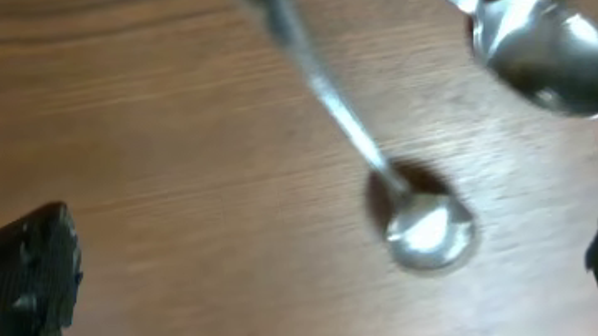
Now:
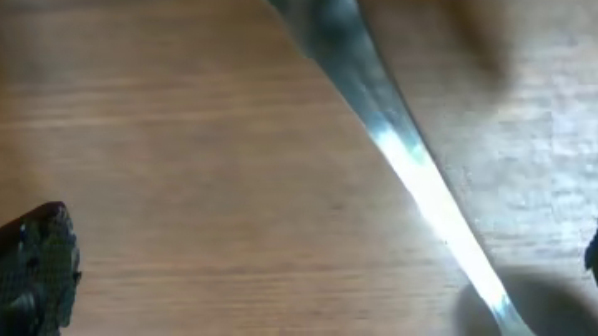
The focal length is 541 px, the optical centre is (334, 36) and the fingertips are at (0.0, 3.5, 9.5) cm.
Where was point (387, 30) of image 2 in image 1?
[308, 25]
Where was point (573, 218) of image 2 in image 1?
[424, 123]
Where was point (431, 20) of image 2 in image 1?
[331, 18]
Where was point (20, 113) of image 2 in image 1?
[103, 96]
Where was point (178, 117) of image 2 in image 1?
[196, 87]
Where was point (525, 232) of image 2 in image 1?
[397, 134]
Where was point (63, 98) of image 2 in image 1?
[129, 84]
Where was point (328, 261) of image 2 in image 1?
[289, 168]
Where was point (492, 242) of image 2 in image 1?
[379, 143]
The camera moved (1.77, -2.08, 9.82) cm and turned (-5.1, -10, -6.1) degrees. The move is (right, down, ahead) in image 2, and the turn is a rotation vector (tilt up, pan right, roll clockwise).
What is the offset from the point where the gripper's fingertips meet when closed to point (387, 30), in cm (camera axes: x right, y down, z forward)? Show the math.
In image 1: (308, 25)
Lens distortion: small
Without the rotation = (308, 25) rotated by (5.1, 10, 6.1) degrees = (407, -21)
Disparity in y = -21 - 30 = -51 px
Pixels from centre = -21 - 36 = -57 px
Depth = (focal length · move down - pixels from centre · move ahead) / disparity = (541 · (-2.08) - (-57) · 9.82) / (-51) = (-1125.28 - (-559.74)) / (-51) = -565.54 / (-51) = 11.1 cm
Right of the camera = (x - centre x) · depth / focal length = (387 - 334) · 11.1 / 541 = 1.1 cm
Down from the camera = (y - centre y) · depth / focal length = (30 - 36) · 11.1 / 541 = -0.1 cm
Offset = (right, down, depth) - fingertips = (1.1, -0.1, 11.1) - (0.0, 3.5, 9.5) = (1.1, -3.6, 1.6) cm
If I closed now, would that point be between the fingertips? no
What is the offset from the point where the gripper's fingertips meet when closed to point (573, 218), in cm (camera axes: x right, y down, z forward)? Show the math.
In image 1: (424, 123)
Lens distortion: small
Without the rotation = (424, 123) rotated by (5.1, 10, 6.1) degrees = (516, 91)
Disparity in y = 91 - 218 = -127 px
Pixels from centre = 91 - 36 = 55 px
Depth = (focal length · move down - pixels from centre · move ahead) / disparity = (541 · (-2.08) - 55 · 9.82) / (-127) = (-1125.28 - 540.1) / (-127) = -1665.38 / (-127) = 13.1 cm
Right of the camera = (x - centre x) · depth / focal length = (573 - 334) · 13.1 / 541 = 5.8 cm
Down from the camera = (y - centre y) · depth / focal length = (218 - 36) · 13.1 / 541 = 4.4 cm
Offset = (right, down, depth) - fingertips = (5.8, 4.4, 13.1) - (0.0, 3.5, 9.5) = (5.8, 0.9, 3.6) cm
If I closed now, would that point be between the fingertips? no
